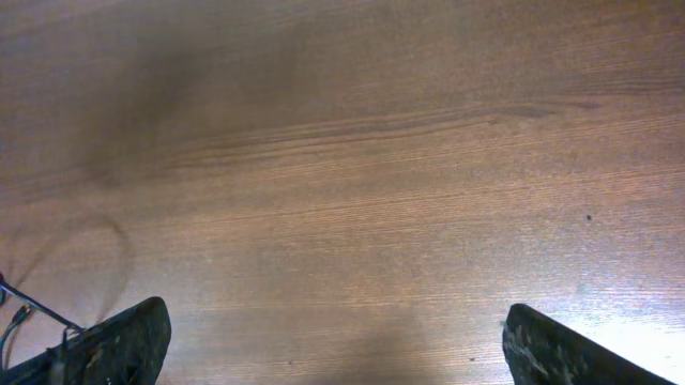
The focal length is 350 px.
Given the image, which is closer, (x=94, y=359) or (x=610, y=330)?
(x=94, y=359)

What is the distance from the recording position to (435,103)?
393 mm

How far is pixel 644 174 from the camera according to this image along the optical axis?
0.340m

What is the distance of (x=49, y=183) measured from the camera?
0.487m

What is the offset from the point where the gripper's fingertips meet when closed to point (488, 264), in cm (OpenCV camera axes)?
(15.4, 4.0, 26.1)

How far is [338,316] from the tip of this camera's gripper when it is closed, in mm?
301

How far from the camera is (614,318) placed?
1.072ft

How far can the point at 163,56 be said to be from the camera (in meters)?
0.482

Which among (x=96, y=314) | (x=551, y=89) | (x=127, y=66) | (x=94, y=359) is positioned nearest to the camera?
(x=94, y=359)

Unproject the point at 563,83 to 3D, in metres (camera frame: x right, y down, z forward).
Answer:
(0.240, -0.115, 0.368)

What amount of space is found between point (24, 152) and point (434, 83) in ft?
1.922

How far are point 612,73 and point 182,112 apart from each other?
1.659 feet

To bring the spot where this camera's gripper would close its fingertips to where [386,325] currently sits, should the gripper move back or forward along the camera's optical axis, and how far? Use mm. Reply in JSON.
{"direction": "forward", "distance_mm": 272}

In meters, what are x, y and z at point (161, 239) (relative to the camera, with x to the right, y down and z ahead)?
(-0.226, 0.060, 0.437)

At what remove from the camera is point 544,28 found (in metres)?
0.382

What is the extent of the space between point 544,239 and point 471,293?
0.301 feet

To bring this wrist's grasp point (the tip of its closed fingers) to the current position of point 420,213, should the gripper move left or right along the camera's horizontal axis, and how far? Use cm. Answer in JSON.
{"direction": "right", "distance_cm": 8.8}

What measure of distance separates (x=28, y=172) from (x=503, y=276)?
644 millimetres

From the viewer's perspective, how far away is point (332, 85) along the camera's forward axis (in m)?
0.422

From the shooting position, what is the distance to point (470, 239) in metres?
0.363

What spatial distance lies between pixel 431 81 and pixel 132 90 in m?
0.407

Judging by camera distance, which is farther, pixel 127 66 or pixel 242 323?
pixel 127 66

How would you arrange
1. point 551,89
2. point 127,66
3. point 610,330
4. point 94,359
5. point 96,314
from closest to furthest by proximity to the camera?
point 94,359 < point 610,330 < point 551,89 < point 96,314 < point 127,66

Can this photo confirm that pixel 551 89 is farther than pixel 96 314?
No

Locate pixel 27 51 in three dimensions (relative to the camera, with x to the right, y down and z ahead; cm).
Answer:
(-48.6, -21.8, 53.7)

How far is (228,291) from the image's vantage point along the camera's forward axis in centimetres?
40.9

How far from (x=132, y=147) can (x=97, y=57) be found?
16.1 centimetres
